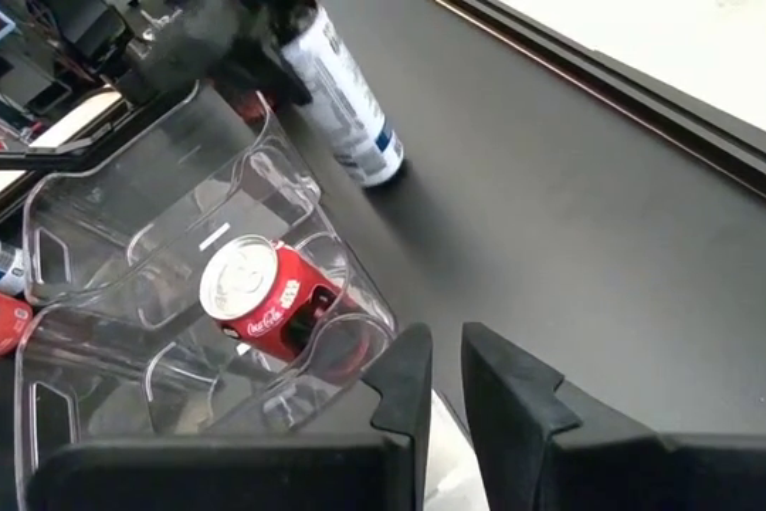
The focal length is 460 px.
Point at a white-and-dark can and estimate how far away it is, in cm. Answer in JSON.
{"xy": [342, 112], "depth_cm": 34.7}
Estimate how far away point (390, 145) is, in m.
0.399
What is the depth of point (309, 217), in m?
0.446
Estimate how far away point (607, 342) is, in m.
0.301
